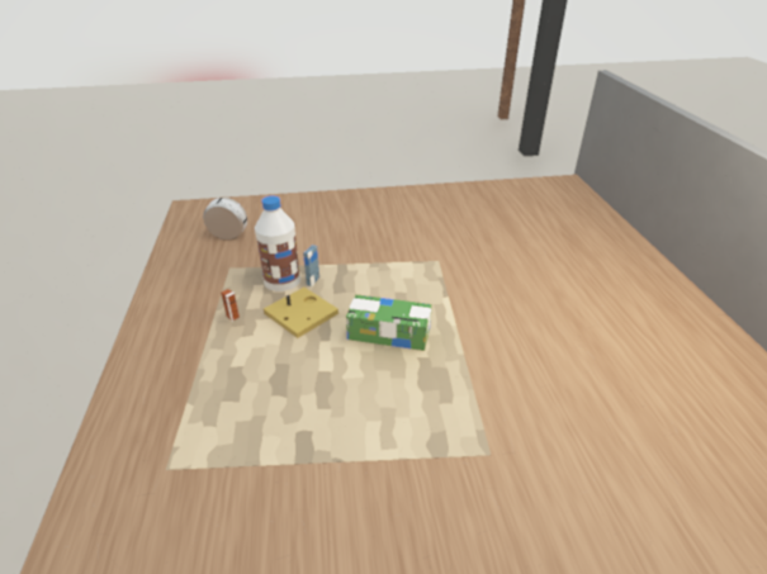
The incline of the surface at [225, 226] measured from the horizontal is 90°.
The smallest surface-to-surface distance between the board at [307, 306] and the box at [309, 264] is 18 millimeters.
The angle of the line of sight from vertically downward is 55°.
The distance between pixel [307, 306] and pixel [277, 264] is 94 millimeters.
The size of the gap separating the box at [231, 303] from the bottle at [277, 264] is 86 millimeters.
